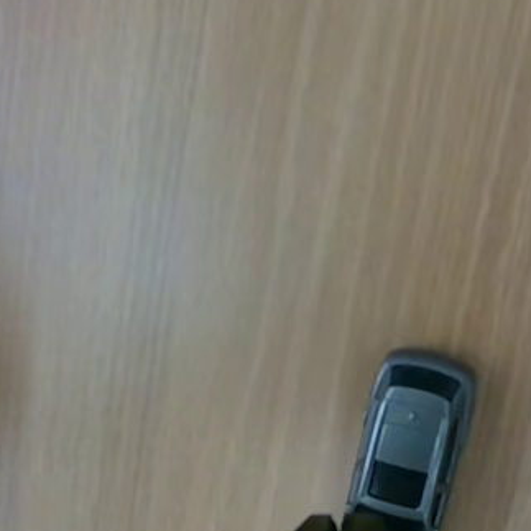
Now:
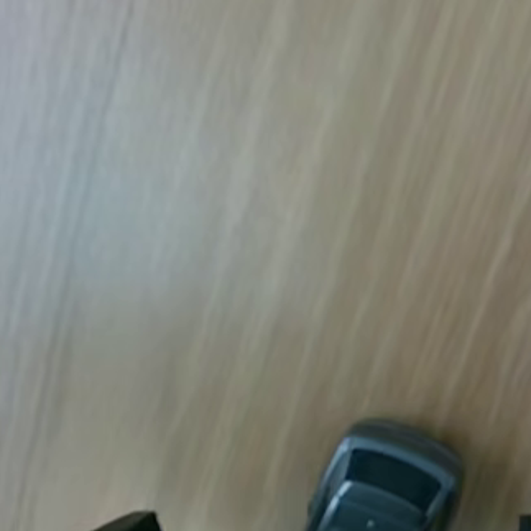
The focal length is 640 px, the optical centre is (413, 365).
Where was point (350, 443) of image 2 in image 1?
[390, 362]
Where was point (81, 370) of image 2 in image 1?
[180, 345]
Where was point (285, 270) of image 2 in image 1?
[326, 247]
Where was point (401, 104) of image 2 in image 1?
[397, 114]
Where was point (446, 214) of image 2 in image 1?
[439, 189]
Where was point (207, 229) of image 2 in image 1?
[266, 224]
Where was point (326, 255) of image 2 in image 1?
[355, 232]
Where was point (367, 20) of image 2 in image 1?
[365, 58]
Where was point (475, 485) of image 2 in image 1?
[488, 393]
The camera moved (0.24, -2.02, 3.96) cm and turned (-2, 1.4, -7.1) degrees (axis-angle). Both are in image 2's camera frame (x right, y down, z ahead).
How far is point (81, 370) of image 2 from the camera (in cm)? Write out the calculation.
Match in image 1: (180, 345)
Lens distortion: small
With the camera's turn undone = (180, 345) rotated by (2, -1.4, 7.1) degrees = (167, 292)
Shift in x = 167 - 81 = 86 px
Pixels from centre = 167 - 413 = -246 px
Depth = (focal length * move right - pixels from centre * move ahead) / shift = (640 * 0.24 - (-246) * 3.96) / 86 = (153.6 - (-974.16)) / 86 = 1127.76 / 86 = 13.1 cm
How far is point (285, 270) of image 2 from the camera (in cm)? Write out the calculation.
Match in image 1: (326, 247)
Lens distortion: small
With the camera's turn undone = (326, 247) rotated by (2, -1.4, 7.1) degrees = (326, 212)
Shift in y = 212 - 270 = -58 px
Pixels from centre = 212 - 365 = -153 px
Depth = (focal length * move down - pixels from centre * move ahead) / shift = (640 * (-2.02) - (-153) * 3.96) / (-58) = (-1292.8 - (-605.88)) / (-58) = -686.92 / (-58) = 11.8 cm
